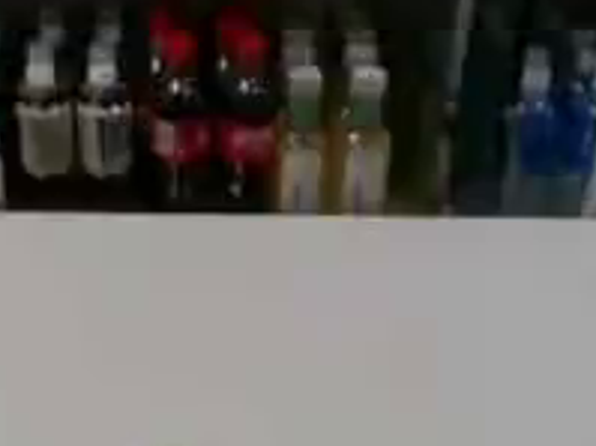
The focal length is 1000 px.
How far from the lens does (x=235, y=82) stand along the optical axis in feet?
3.60

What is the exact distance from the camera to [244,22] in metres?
1.11

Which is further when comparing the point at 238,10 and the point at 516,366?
the point at 238,10

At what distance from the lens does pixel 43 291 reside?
1.030 ft

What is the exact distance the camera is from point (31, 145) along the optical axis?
3.607 ft

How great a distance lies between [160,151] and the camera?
1.12 metres

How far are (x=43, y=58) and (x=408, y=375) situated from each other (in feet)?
2.89

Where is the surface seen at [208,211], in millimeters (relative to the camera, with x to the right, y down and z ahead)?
(-108, -12, 1168)

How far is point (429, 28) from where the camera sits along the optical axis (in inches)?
42.06

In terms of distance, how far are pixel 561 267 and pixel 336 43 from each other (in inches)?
33.76

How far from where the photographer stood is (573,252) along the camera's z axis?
357 mm

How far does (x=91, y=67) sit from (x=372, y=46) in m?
0.31

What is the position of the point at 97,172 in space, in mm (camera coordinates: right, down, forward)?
(-230, -56, 1128)

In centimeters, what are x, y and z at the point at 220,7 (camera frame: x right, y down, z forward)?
(-9.1, -23.8, 114.9)

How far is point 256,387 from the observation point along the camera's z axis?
0.916 ft

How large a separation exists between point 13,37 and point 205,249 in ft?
2.92

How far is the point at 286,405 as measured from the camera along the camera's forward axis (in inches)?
10.77

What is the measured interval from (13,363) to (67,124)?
2.785 feet

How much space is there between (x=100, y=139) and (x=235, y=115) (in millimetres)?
151
